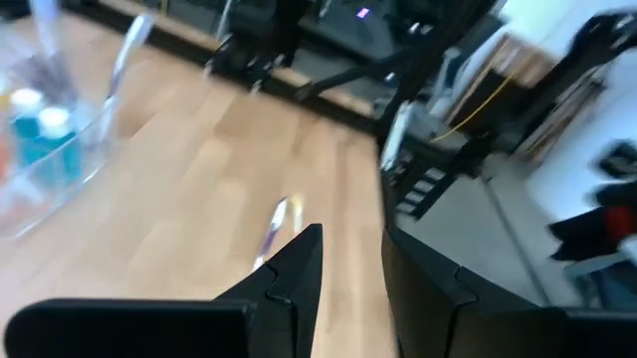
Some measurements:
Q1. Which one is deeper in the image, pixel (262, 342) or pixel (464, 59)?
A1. pixel (464, 59)

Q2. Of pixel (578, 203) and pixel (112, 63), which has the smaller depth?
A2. pixel (112, 63)

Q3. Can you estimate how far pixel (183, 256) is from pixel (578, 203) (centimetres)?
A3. 326.3 cm

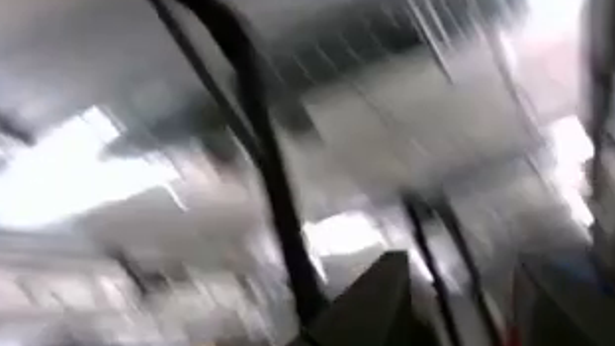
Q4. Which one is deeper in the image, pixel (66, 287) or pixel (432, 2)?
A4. pixel (66, 287)

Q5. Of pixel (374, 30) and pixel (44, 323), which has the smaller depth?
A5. pixel (374, 30)

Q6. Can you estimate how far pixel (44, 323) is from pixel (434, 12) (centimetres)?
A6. 211.6 cm

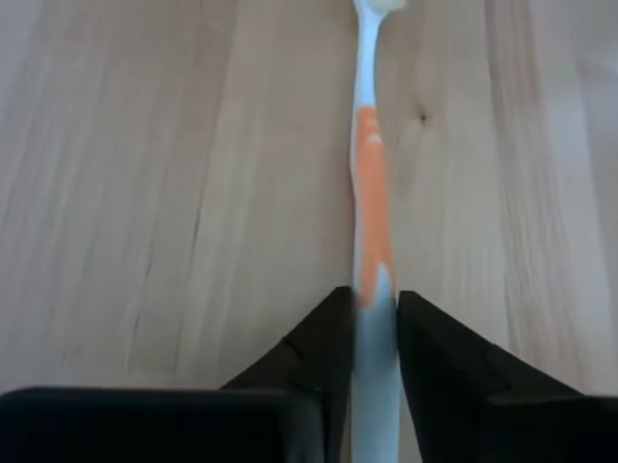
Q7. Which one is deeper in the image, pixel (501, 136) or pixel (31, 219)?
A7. pixel (501, 136)

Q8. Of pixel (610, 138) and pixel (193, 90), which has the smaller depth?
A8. pixel (193, 90)

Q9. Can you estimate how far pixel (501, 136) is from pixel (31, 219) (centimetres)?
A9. 9.6 cm

